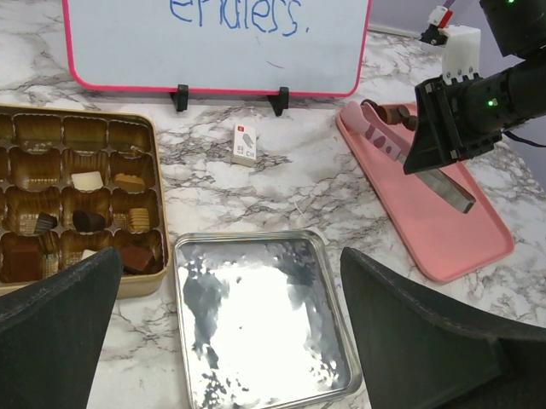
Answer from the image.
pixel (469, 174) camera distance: 65.7 cm
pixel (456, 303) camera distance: 9.3 cm
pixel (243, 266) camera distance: 41.0 cm
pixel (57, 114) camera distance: 34.9 cm
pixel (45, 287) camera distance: 9.4 cm
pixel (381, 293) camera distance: 10.7 cm
